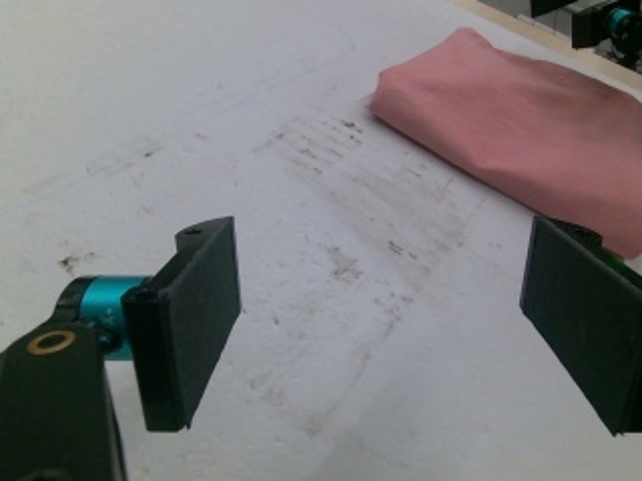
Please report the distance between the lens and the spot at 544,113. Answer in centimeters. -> 30.7 centimeters
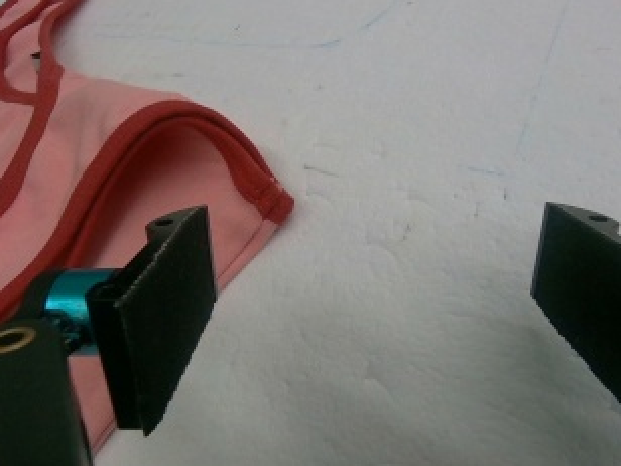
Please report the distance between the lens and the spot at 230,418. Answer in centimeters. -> 11.2 centimeters
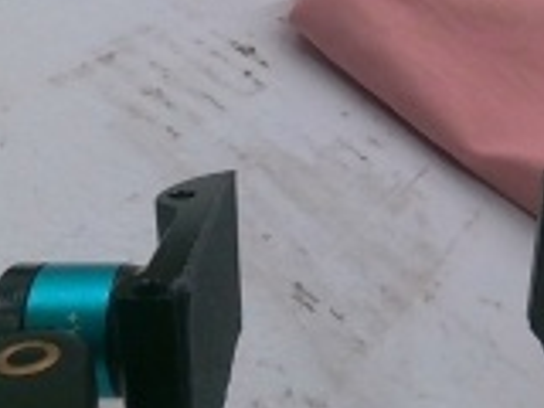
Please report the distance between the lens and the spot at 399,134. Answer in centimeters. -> 25.9 centimeters
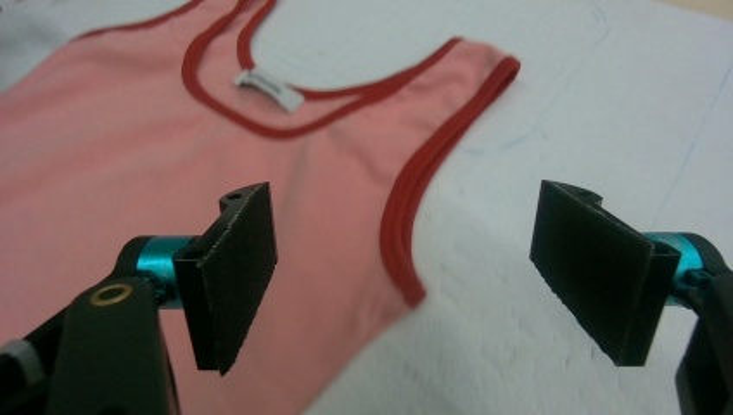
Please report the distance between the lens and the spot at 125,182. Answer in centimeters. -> 21.2 centimeters
